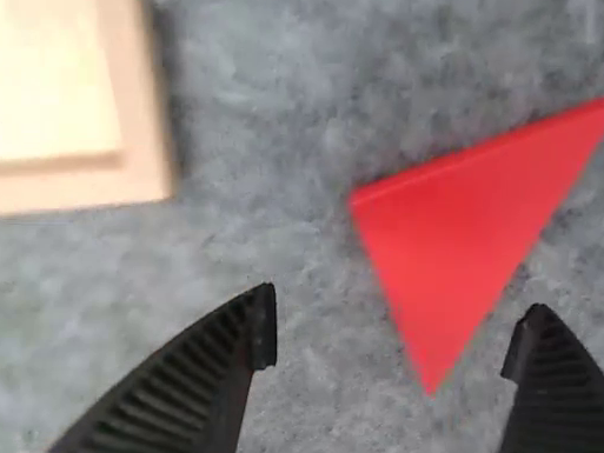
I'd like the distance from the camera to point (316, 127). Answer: 14.4 centimetres or so.
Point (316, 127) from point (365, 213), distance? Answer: Straight line: 2.7 centimetres.
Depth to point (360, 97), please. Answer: The camera is 14.0 centimetres from point (360, 97).
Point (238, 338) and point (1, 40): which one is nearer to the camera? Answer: Point (238, 338) is nearer.
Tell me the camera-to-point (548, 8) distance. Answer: Estimated at 13.1 centimetres.
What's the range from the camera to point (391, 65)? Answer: 13.7 centimetres or so.
